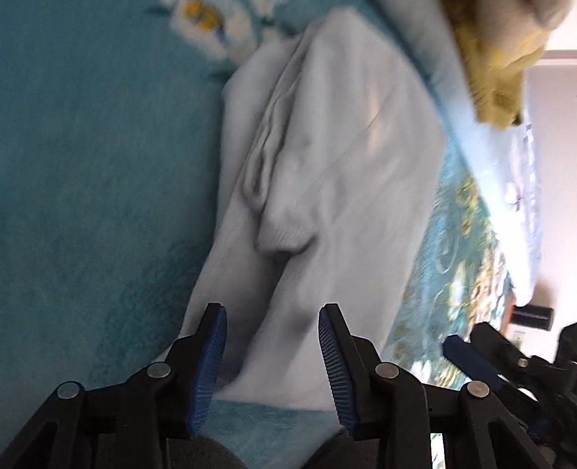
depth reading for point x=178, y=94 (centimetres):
13.5
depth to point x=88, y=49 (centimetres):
10.4
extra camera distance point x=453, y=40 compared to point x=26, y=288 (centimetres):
14.5
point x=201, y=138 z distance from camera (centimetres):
14.5
